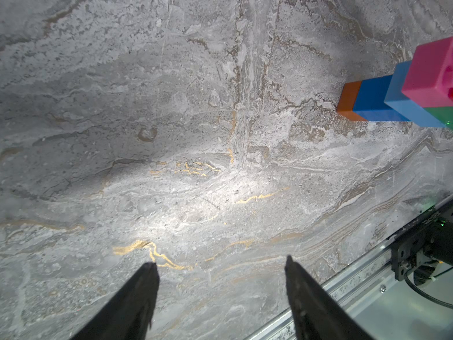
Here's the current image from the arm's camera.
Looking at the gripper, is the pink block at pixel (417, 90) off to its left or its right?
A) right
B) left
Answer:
A) right
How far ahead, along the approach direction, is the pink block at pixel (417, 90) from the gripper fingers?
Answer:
3 in.
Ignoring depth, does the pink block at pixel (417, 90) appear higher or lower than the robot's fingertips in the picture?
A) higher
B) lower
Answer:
A) higher
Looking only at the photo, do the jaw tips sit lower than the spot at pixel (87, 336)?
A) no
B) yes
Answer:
A) no
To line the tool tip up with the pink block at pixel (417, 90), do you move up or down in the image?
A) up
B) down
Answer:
A) up
